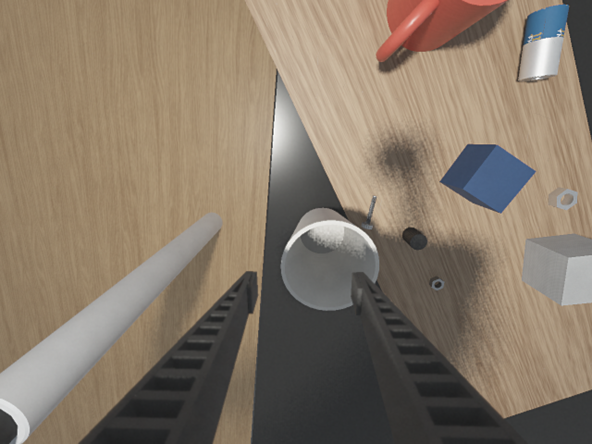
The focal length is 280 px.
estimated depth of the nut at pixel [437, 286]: 31.3 cm
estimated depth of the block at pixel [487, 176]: 23.8 cm
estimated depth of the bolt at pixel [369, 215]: 28.7 cm
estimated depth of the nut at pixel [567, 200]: 28.1 cm
